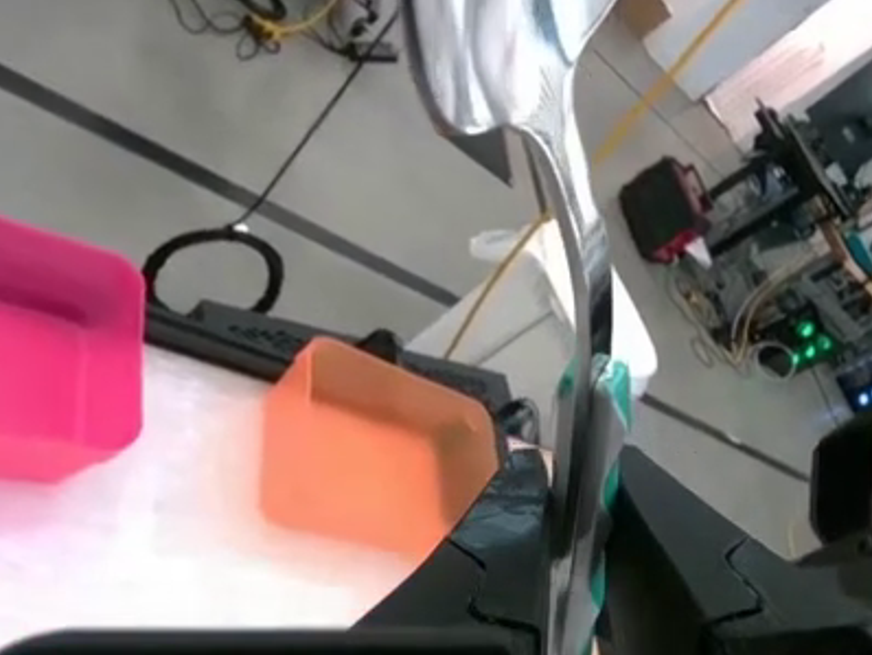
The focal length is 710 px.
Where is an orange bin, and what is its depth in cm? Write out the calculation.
Pixel: (382, 463)
Edges: (336, 538), (408, 373)
Size in pixels = sqrt((408 - 336)^2 + (538 - 373)^2) = 180 px
Real size: about 14.2 cm
Depth = focal length * real size / size in pixels = 710 * 14.2 / 180 = 56.0 cm
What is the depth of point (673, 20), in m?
4.937
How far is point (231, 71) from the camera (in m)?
2.135
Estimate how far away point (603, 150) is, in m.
4.246
